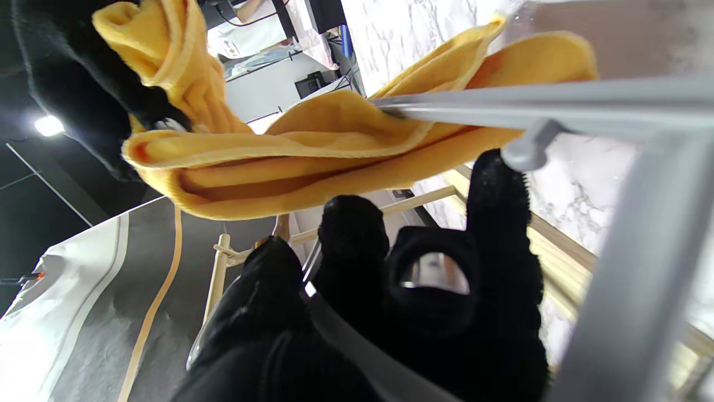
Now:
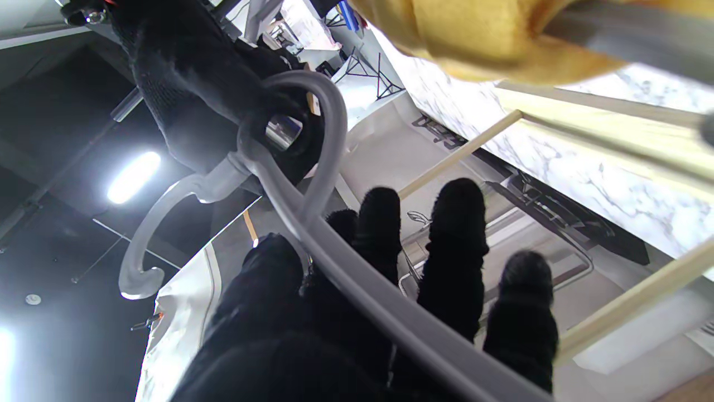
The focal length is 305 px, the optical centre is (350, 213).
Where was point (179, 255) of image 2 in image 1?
[94, 209]
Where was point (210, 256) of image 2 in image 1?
[122, 227]
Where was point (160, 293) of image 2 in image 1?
[50, 251]
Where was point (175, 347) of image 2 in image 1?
[42, 317]
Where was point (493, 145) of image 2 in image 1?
[432, 208]
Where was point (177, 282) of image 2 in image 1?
[75, 244]
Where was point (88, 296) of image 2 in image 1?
out of view
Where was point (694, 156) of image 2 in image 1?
[570, 281]
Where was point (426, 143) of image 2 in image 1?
hidden
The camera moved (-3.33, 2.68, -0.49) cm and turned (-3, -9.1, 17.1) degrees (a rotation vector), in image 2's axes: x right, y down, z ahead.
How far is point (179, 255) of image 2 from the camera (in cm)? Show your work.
In image 1: (94, 209)
Lens distortion: small
Without the rotation = (94, 209) rotated by (3, 9.1, -17.1) degrees = (174, 255)
Disparity in x = 174 − 179 = -5 px, too small to triangulate
Estimated depth ≈ 347.6 cm
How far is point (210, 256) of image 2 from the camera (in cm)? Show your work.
In image 1: (122, 227)
Lens distortion: small
Without the rotation = (122, 227) rotated by (3, 9.1, -17.1) degrees = (201, 264)
Disparity in x = 201 − 210 = -9 px, too small to triangulate
Estimated depth ≈ 104.1 cm
